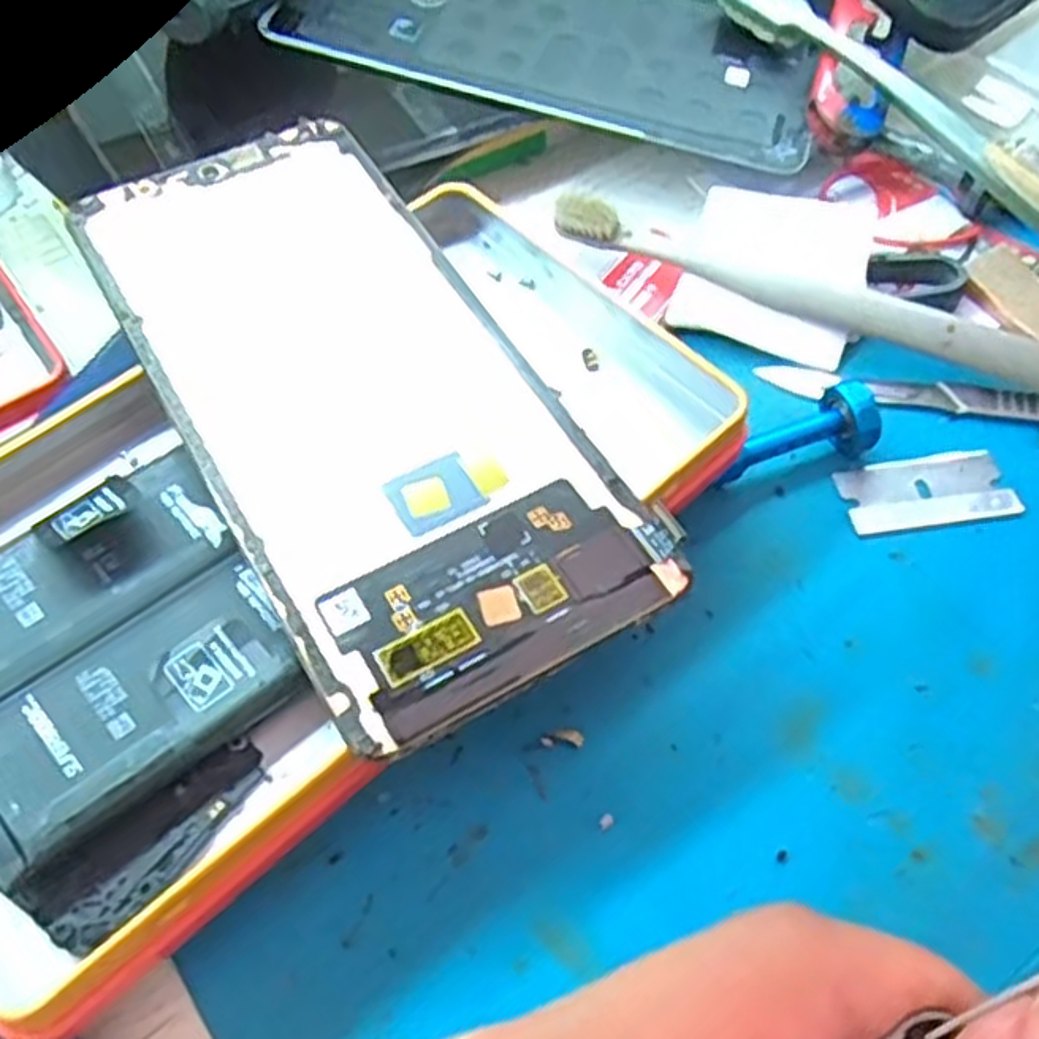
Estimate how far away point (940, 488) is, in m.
0.234
